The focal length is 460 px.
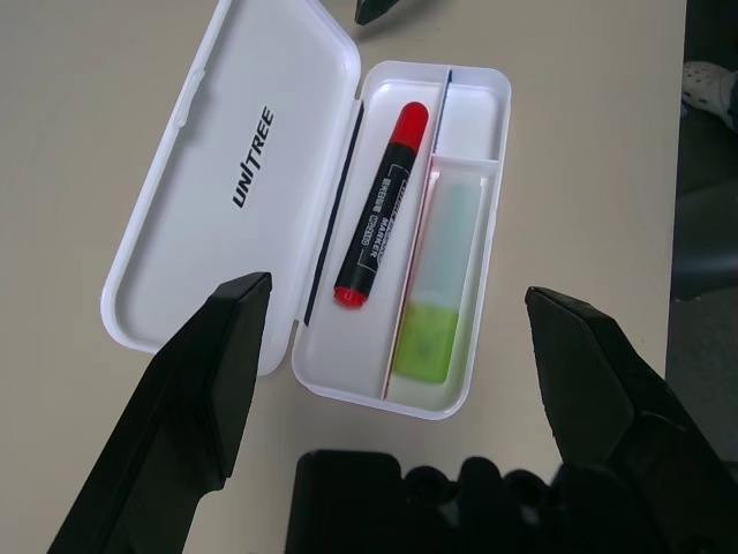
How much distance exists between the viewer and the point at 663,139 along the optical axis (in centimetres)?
24.6

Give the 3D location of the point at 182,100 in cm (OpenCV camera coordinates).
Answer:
(-7.8, -7.5, 18.9)

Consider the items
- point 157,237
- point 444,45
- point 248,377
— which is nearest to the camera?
point 248,377

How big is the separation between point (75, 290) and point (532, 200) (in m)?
0.26

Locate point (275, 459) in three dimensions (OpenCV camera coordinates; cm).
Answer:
(-4.5, 8.6, 21.8)

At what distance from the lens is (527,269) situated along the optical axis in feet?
0.77

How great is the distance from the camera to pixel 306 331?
0.761 feet

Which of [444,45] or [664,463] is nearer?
[664,463]

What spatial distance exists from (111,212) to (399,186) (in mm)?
178

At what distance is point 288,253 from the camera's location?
0.23m

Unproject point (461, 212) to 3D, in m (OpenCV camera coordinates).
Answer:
(0.050, -0.036, 0.243)

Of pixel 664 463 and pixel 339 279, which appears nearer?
pixel 664 463

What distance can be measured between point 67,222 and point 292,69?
0.17 m

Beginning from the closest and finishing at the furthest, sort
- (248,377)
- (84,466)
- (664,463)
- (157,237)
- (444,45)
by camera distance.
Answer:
1. (664,463)
2. (248,377)
3. (157,237)
4. (84,466)
5. (444,45)

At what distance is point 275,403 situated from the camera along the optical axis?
0.743ft

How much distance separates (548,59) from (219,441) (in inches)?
11.23

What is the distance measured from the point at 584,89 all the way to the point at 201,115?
0.699 ft

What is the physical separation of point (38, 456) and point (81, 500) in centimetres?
22.5

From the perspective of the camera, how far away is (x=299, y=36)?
0.792 ft

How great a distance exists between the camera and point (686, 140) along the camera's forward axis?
1085 mm

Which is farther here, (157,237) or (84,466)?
(84,466)

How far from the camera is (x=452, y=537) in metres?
0.05

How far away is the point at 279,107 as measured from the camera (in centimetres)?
23.2
